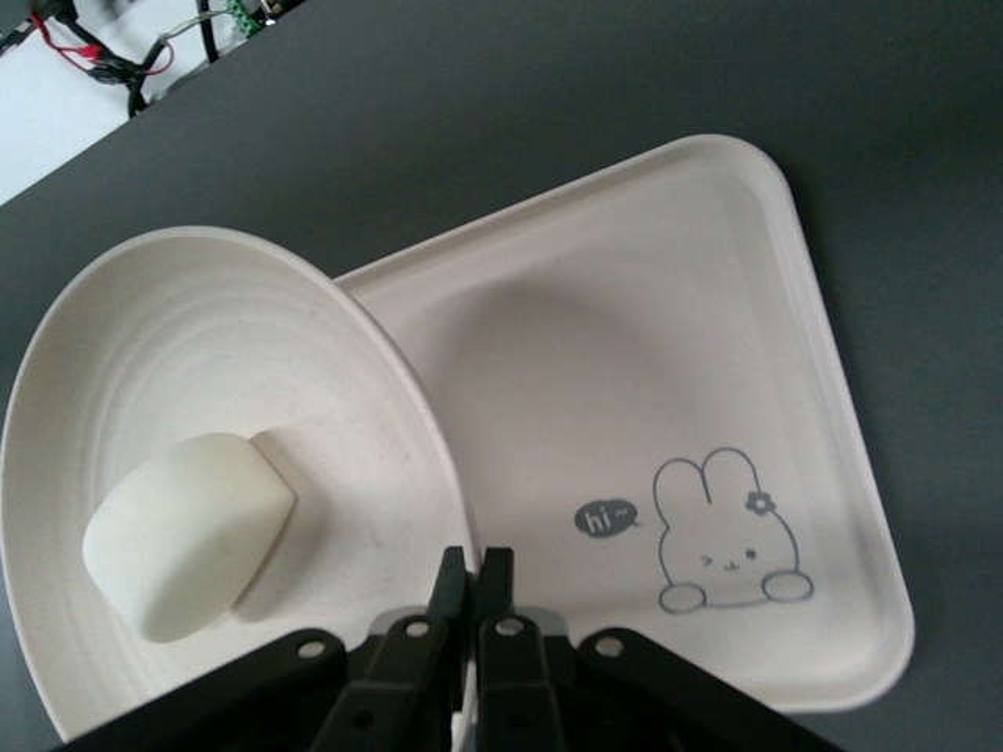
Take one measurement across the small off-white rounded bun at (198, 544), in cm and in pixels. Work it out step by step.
Physical size ~ 5.0 cm
Edges: (134, 469), (240, 593)
Apparent size = sqrt((240 - 134)**2 + (593 - 469)**2) = 163 px
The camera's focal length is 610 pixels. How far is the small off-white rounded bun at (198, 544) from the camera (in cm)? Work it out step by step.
Depth = focal length * physical size / apparent size = 610 * 5.0 / 163 = 18.7 cm
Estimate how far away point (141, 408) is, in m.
0.21
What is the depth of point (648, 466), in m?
0.25
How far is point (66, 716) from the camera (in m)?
0.21
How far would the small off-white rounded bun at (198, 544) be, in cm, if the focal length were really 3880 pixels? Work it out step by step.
Depth = focal length * physical size / apparent size = 3880 * 5.0 / 163 = 119.0 cm
